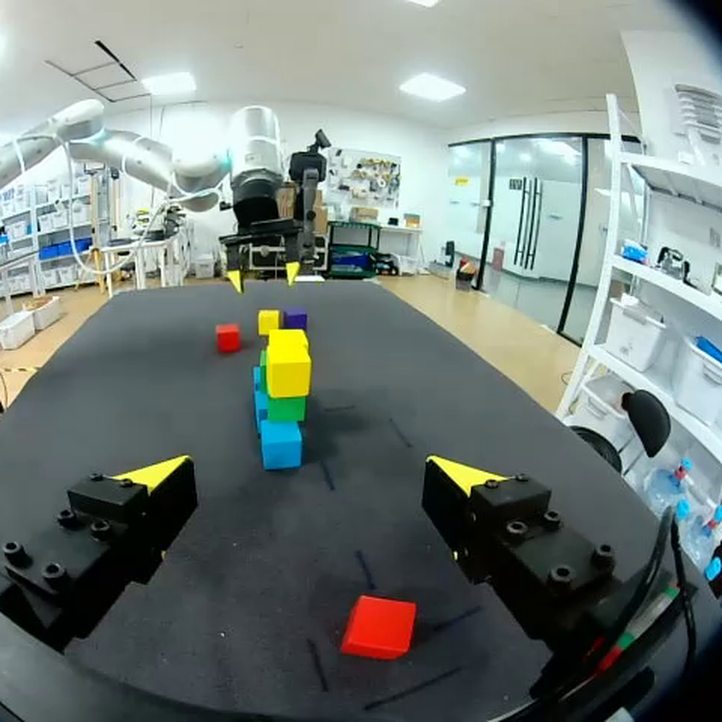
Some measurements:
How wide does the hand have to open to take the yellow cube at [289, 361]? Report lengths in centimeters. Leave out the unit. 3
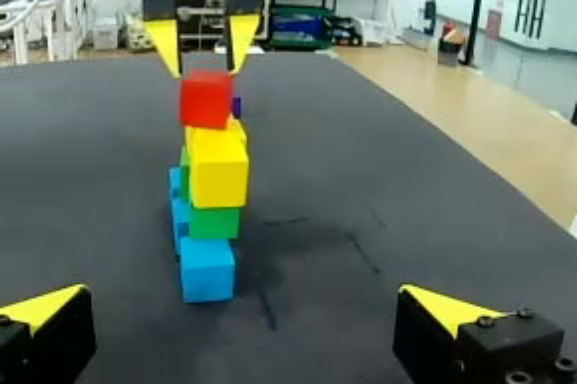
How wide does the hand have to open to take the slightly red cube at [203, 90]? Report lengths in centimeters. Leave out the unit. 3
